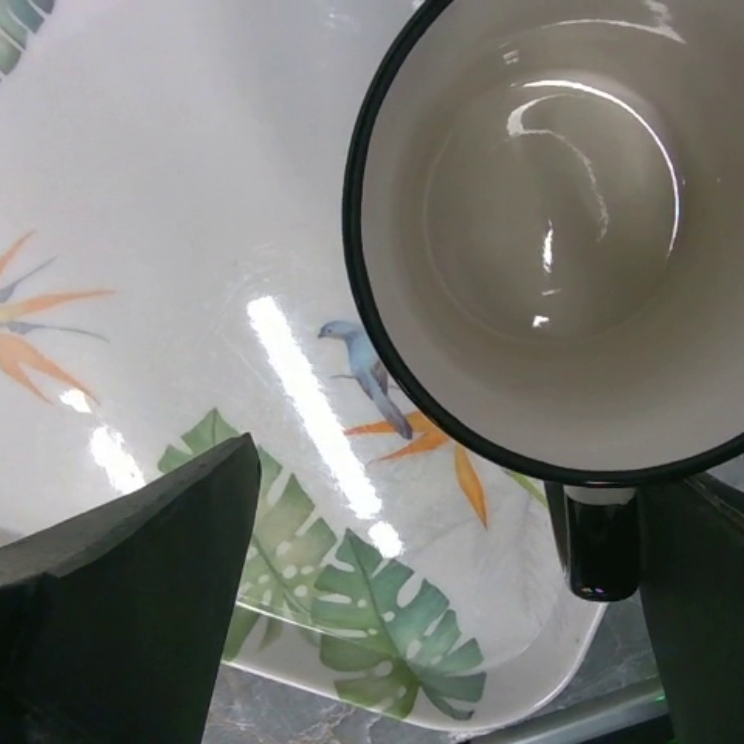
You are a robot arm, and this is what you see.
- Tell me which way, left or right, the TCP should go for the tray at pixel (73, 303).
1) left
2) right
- 1)
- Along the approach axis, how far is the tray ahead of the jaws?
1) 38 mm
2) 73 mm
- 2)
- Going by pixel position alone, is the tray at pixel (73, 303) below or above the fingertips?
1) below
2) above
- 2)
